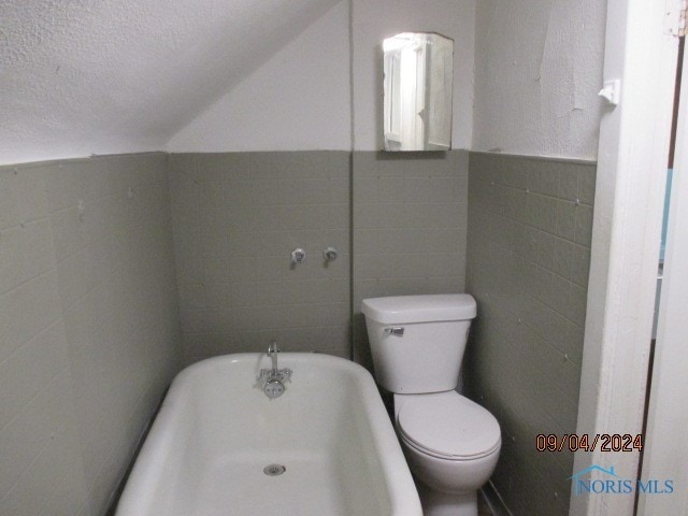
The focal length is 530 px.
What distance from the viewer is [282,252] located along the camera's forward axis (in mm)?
2459

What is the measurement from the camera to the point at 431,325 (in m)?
2.24

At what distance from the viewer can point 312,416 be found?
228 centimetres

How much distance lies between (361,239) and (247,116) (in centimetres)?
74

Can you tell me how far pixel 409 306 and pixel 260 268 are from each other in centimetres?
71

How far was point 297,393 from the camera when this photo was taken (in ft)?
7.47

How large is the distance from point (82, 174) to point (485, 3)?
5.60 ft

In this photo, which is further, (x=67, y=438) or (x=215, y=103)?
(x=215, y=103)

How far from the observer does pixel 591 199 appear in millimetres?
1419

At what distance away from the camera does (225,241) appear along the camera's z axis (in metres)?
2.42

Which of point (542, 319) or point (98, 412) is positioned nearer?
point (98, 412)

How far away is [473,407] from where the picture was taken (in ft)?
6.94

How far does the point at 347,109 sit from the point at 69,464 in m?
1.75

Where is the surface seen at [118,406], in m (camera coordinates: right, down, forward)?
(-0.68, 0.45, 1.60)

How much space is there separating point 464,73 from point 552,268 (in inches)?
43.0

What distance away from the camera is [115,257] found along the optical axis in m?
1.61

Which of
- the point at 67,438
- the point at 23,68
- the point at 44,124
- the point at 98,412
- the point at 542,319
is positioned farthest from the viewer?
the point at 542,319

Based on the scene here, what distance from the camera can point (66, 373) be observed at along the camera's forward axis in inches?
47.8

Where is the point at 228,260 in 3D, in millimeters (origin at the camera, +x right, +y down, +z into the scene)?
(-528, 12, 2441)

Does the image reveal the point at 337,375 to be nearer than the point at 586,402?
No

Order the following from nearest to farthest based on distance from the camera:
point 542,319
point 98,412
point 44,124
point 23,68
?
point 23,68
point 44,124
point 98,412
point 542,319

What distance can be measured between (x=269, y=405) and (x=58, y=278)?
1264mm

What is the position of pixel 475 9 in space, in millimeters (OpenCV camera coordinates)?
(566, -1069, 2293)
